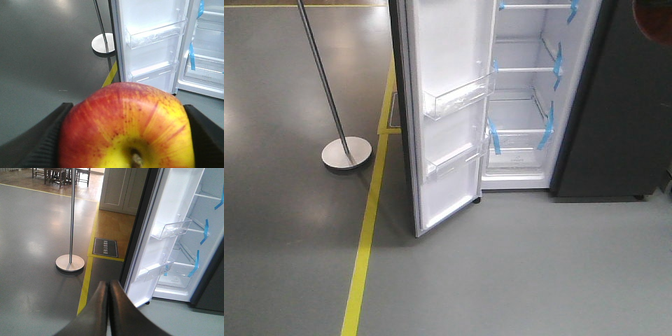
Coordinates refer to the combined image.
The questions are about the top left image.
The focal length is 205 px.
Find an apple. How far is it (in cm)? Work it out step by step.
Pixel: (126, 128)
Endpoints: (62, 128), (190, 128)
Apparent size = 190 - 62 = 128 px
Actual size ≈ 5.8 cm
Distance from the camera = focal length × actual size / apparent size = 205 × 5.8 / 128 = 9.3 cm
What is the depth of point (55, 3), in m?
2.544
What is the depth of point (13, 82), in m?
1.733
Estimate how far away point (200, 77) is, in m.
1.452
